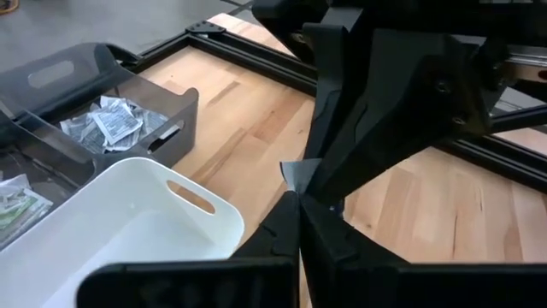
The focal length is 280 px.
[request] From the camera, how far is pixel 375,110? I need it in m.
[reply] About 0.102 meters
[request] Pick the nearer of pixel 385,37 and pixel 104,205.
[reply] Pixel 385,37
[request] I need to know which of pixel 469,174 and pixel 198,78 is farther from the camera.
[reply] Pixel 198,78
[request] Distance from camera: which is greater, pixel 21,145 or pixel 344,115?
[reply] Pixel 21,145
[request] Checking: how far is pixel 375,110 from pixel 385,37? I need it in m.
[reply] About 0.026 meters
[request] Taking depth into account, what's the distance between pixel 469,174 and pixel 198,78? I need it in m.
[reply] About 0.477 meters
